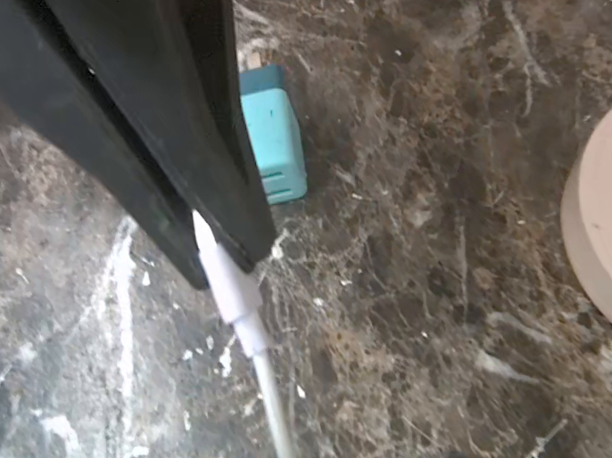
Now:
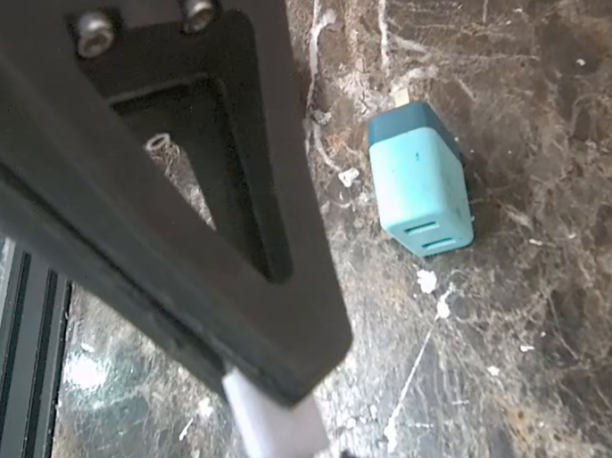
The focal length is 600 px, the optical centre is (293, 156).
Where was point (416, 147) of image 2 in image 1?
[271, 105]
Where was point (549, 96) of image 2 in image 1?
[372, 77]
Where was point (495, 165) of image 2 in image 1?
[326, 130]
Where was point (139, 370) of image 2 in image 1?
out of view
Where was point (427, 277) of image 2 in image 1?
hidden
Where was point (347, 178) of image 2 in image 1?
hidden
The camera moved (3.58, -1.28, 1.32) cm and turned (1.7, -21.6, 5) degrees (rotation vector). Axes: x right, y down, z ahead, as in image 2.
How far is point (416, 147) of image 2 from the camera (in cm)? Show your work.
In image 1: (271, 105)
Lens distortion: small
With the camera's turn undone = (271, 105) rotated by (-1.7, 21.6, -5) degrees = (501, 112)
Disparity in x = 501 - 416 = 85 px
Pixels from centre = 501 - 293 = 208 px
Depth = (focal length * move right - pixels from centre * move ahead) / disparity = (600 * 3.58 - 208 * 1.32) / 85 = (2148 - 274.56) / 85 = 1873.44 / 85 = 22.0 cm
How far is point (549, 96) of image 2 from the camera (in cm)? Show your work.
In image 1: (372, 77)
Lens distortion: small
With the camera's turn undone = (372, 77) rotated by (-1.7, 21.6, -5) degrees = (618, 68)
Disparity in x = 618 - 549 = 69 px
Pixels from centre = 618 - 293 = 325 px
Depth = (focal length * move right - pixels from centre * move ahead) / disparity = (600 * 3.58 - 325 * 1.32) / 69 = (2148 - 429) / 69 = 1719 / 69 = 24.9 cm
